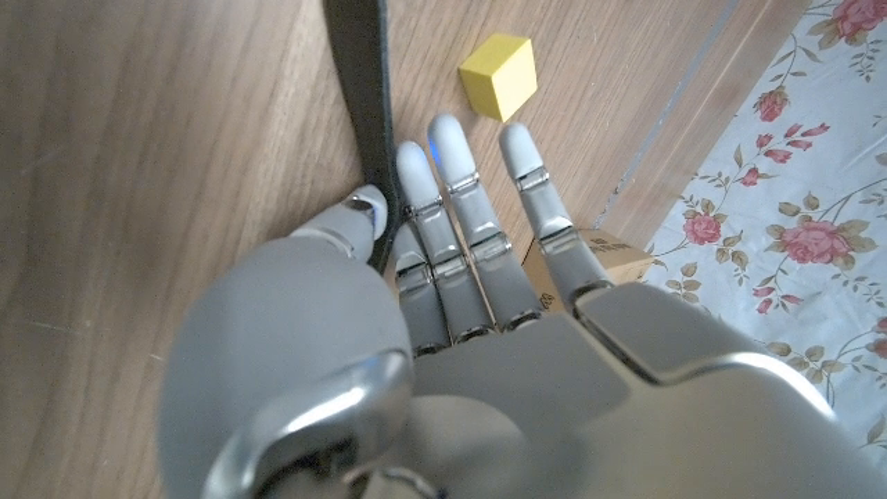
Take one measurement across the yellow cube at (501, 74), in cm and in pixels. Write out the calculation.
Real size ~ 3.4 cm
Opposite edges: (476, 49), (525, 98)
Size in the image = sqrt((525 - 476)**2 + (98 - 49)**2) = 69 px
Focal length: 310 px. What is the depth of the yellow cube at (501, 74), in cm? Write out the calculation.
Depth = focal length * real size / size in the image = 310 * 3.4 / 69 = 15.3 cm
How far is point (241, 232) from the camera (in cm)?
13.7
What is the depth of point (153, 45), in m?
0.095
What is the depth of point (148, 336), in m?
0.134
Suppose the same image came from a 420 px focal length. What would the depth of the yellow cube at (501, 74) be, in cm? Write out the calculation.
Depth = focal length * real size / size in the image = 420 * 3.4 / 69 = 20.7 cm
